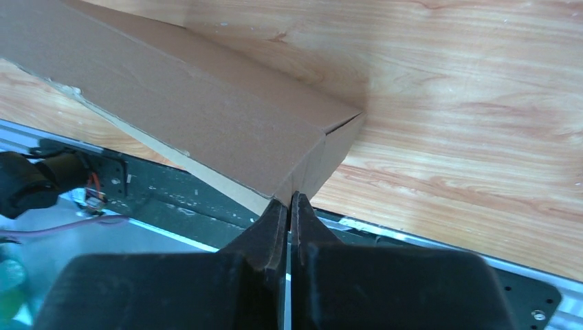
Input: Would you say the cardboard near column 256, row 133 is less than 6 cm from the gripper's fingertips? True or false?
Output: True.
